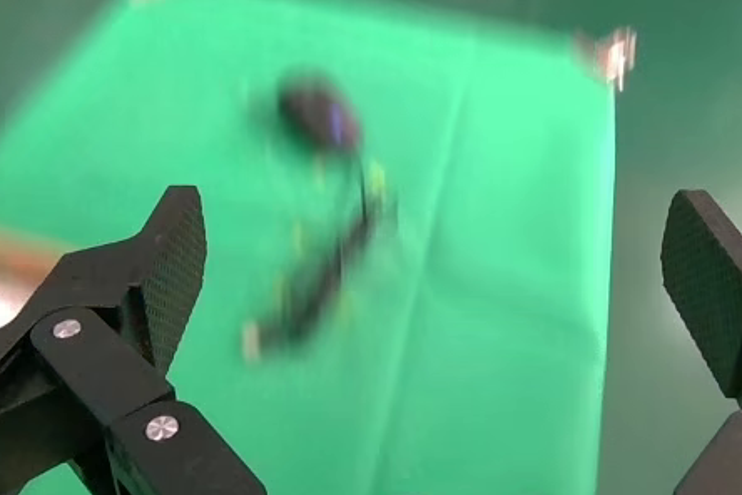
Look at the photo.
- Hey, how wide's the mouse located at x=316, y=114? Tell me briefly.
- 63 mm
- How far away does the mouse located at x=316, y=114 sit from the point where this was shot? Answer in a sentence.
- Its depth is about 620 mm.
